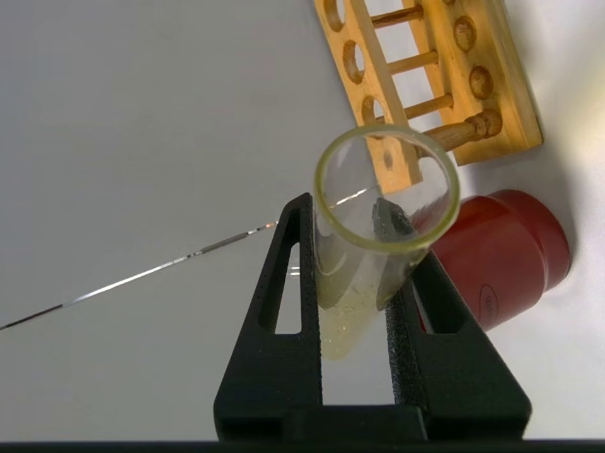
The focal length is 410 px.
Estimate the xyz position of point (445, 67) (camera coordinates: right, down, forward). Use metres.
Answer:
(0.091, -0.101, 0.254)

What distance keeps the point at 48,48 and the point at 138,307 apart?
0.821 feet

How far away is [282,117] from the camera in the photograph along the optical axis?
0.42m

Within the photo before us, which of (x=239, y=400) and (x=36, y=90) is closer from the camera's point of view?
(x=239, y=400)

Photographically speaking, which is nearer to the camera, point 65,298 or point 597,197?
point 597,197

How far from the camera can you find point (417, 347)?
78 mm

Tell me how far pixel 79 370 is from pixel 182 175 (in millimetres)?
206

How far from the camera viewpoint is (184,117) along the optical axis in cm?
39.6

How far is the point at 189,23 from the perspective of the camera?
1.295 feet

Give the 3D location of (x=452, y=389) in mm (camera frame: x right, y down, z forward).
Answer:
(26, 28, 69)

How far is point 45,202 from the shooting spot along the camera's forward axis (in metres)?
0.37

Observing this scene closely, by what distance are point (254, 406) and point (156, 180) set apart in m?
0.36

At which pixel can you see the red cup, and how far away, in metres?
(498,258), 0.218 metres

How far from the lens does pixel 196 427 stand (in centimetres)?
40.3

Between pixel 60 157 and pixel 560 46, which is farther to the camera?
pixel 60 157

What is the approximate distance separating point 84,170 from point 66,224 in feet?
0.17

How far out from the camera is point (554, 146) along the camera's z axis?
0.22m

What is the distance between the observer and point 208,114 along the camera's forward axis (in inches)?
15.75

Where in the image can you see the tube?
(353,283)
